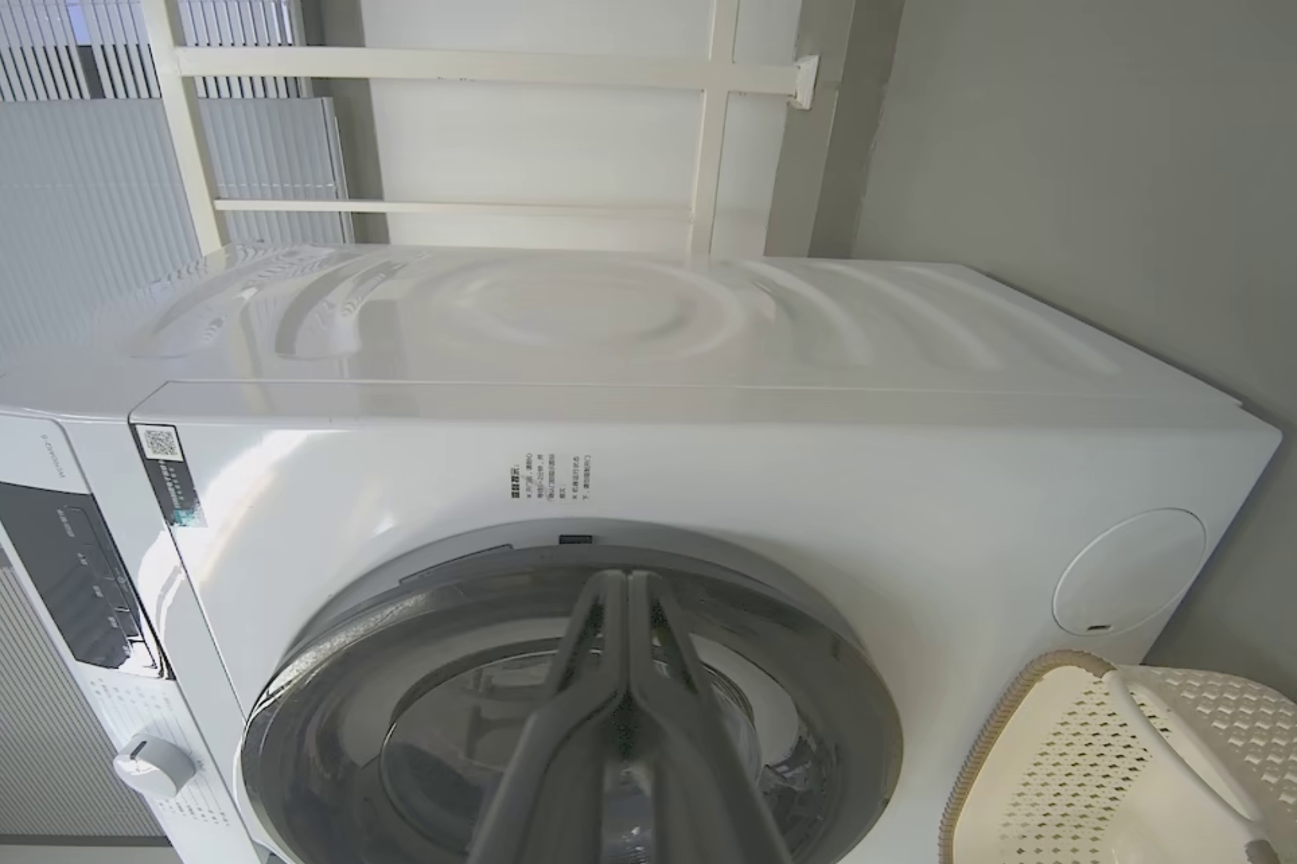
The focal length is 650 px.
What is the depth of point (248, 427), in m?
0.338
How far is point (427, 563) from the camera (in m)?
0.370
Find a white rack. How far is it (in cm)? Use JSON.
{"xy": [712, 76], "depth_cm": 94.5}
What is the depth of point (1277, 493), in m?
0.392
